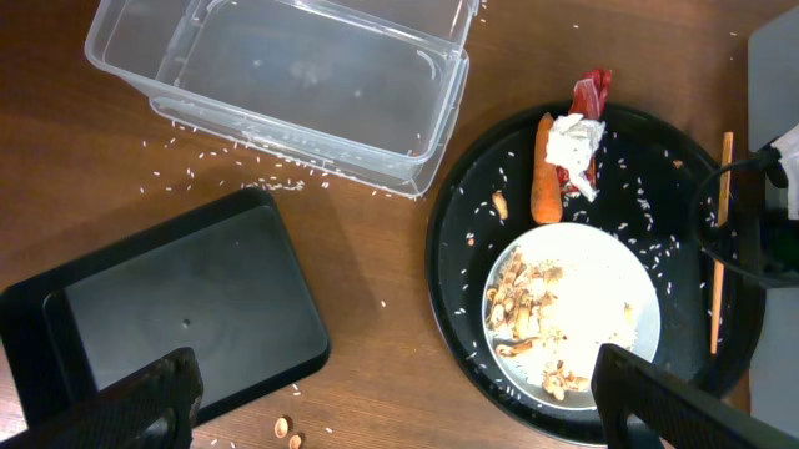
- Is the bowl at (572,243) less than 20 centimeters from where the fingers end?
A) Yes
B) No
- B
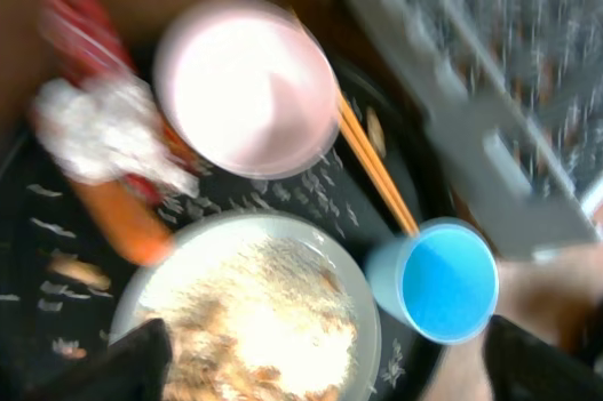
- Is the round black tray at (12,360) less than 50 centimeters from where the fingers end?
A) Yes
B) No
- A
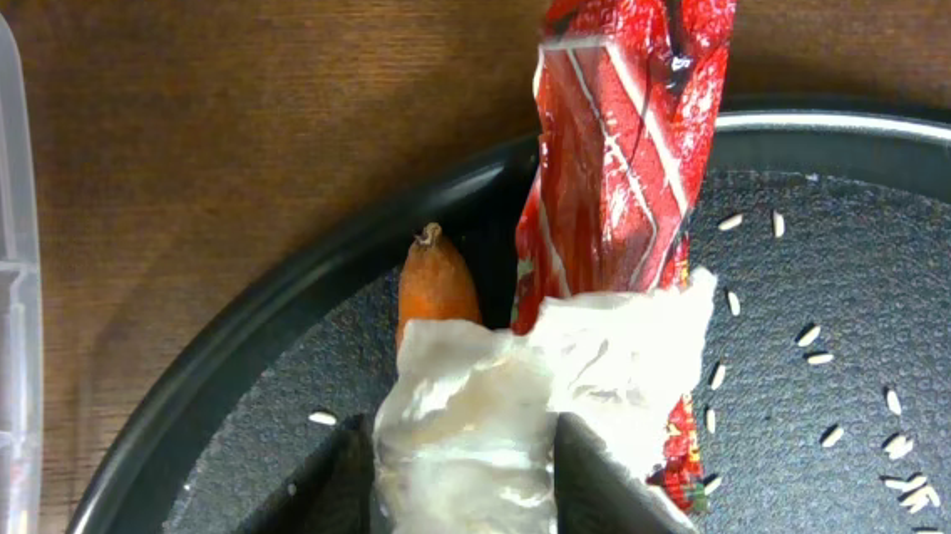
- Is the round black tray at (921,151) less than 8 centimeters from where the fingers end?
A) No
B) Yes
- A
